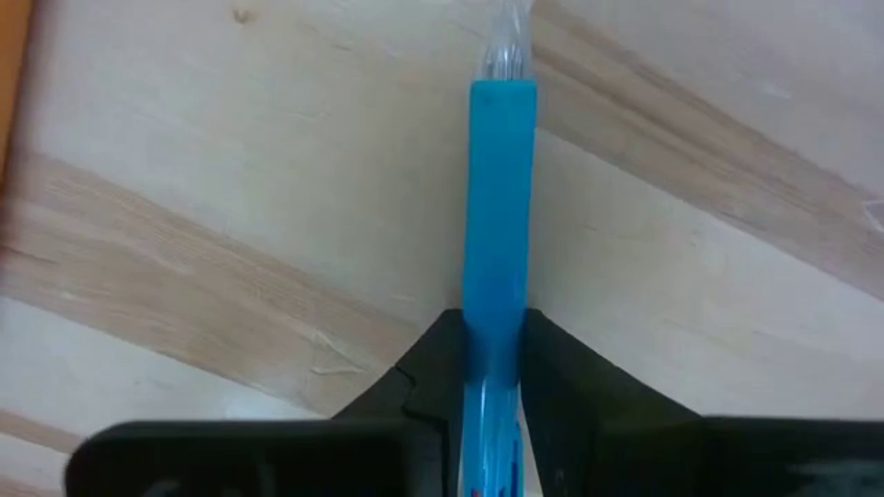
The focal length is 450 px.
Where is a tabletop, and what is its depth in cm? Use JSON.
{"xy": [207, 180], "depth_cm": 9.3}
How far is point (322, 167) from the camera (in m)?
0.092
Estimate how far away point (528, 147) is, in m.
0.083
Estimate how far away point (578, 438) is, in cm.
6.4
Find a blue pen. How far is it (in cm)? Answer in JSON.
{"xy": [499, 220], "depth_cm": 8.6}
